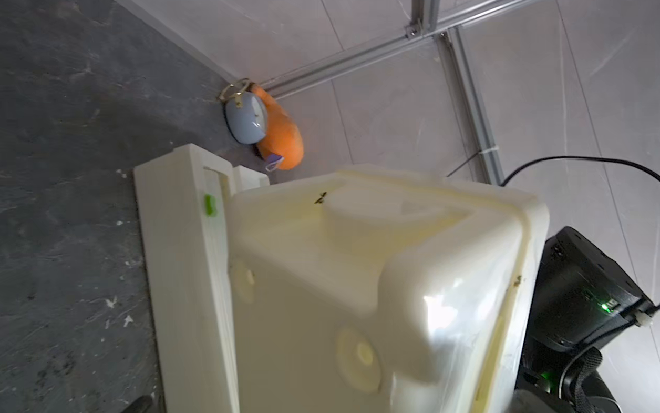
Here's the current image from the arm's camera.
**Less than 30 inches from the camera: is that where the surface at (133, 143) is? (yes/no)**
Yes.

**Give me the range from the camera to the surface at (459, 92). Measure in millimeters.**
The camera is 804 millimeters from the surface at (459, 92).

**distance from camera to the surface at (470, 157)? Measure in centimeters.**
Around 79.3 centimeters.

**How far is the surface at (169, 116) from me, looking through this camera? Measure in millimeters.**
Roughly 488 millimeters.

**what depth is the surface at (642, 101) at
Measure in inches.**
28.0 inches from the camera.

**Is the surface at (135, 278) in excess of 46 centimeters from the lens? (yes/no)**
No.

